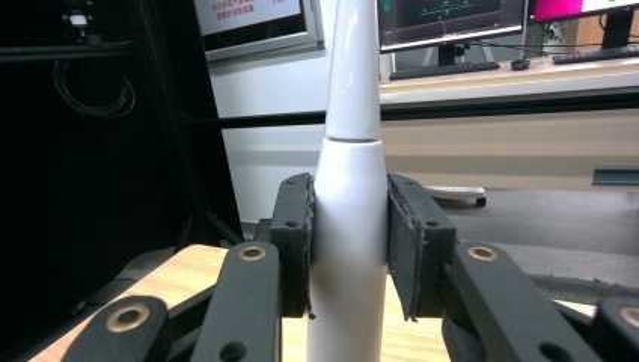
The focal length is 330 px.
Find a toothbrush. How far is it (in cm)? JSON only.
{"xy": [350, 227], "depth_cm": 9.4}
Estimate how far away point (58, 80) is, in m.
1.098
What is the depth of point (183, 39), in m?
1.367
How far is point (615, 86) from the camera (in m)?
0.889
